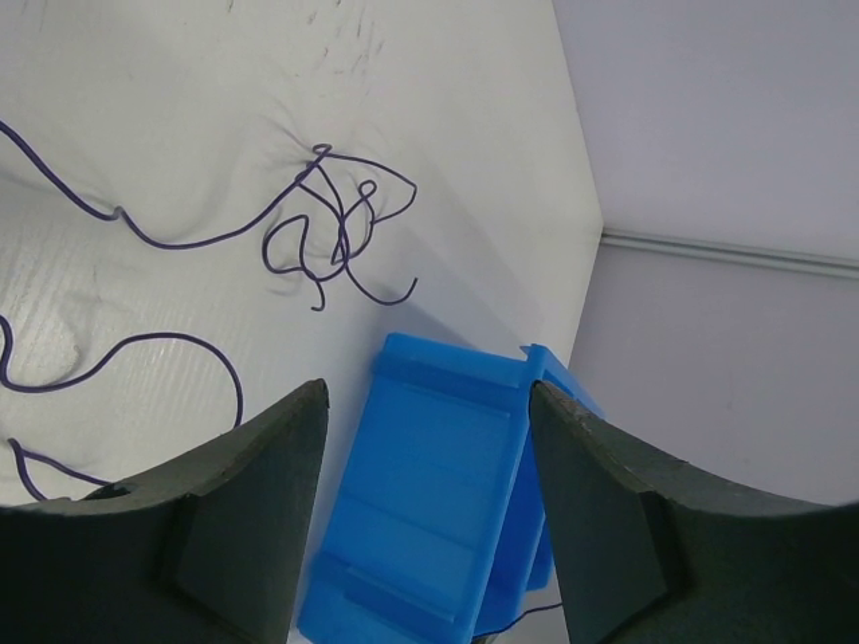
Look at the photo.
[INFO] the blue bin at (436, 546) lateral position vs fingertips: 4 mm right
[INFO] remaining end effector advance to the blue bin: 16 mm
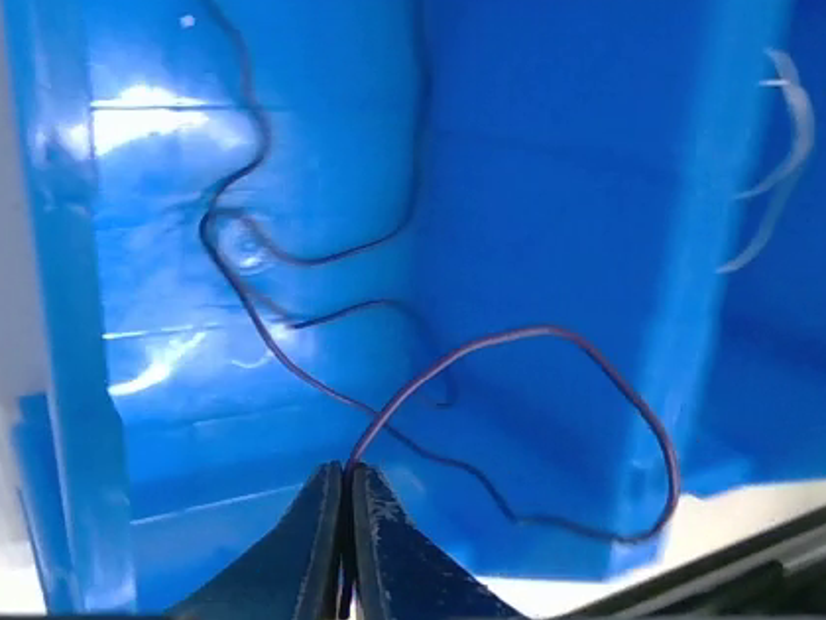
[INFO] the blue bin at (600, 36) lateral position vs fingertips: 62 mm right
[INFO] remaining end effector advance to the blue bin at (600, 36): 107 mm
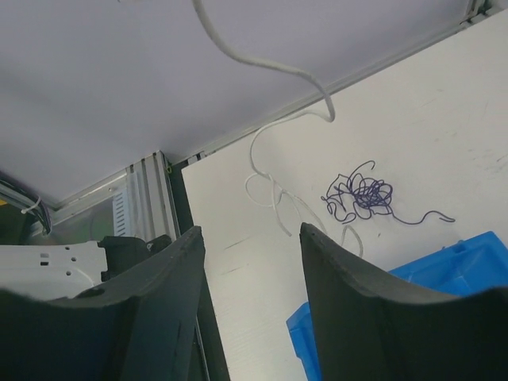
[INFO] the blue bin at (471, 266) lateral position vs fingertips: 246 mm right
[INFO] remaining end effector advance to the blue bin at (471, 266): 76 mm
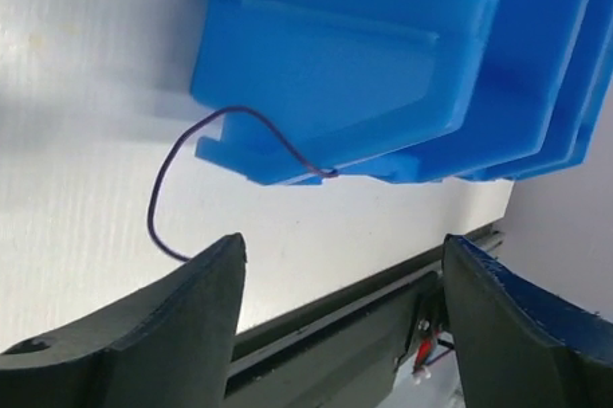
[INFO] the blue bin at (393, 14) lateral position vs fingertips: 15 mm right
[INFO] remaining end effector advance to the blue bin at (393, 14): 54 mm
